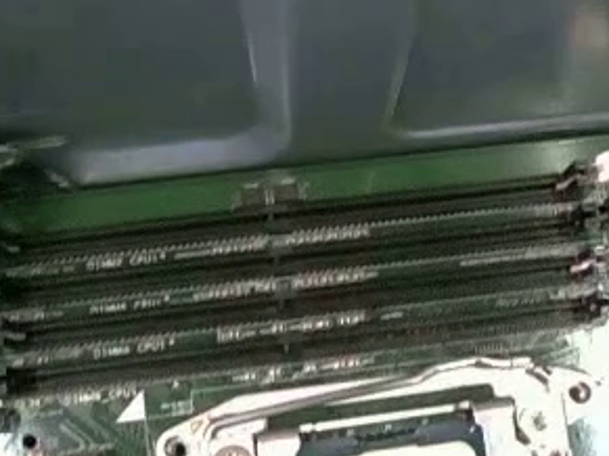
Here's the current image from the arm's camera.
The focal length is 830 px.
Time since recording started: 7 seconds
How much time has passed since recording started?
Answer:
7 seconds
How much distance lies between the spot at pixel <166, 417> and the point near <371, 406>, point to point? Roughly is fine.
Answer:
0.05 m
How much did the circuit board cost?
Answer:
Can't tell from the photo.
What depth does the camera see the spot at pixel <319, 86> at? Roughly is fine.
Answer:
0.17 m
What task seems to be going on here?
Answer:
It looks like someone is working on or inspecting the inside of a computer.
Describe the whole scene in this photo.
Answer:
The photo looks down at a green circuit board with a row of long, dark, parallel slots running across it. Below the slots is a silver metal frame with a bent metal rod, and across the top is a smooth grey surface with raised ridges. The image is somewhat blurry.
